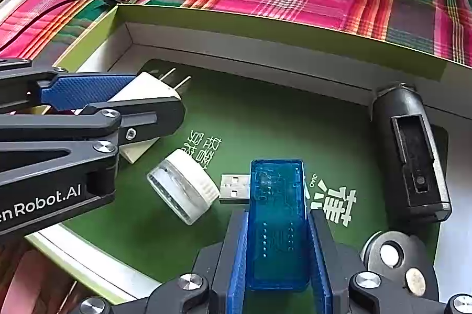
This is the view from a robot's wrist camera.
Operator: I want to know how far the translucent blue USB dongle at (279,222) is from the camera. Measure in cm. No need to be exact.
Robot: roughly 12 centimetres
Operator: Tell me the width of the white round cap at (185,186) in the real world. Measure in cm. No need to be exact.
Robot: roughly 3 centimetres
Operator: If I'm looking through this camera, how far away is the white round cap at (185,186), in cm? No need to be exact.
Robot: roughly 12 centimetres
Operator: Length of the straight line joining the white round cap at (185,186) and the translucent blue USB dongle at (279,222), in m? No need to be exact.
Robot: roughly 0.04 metres
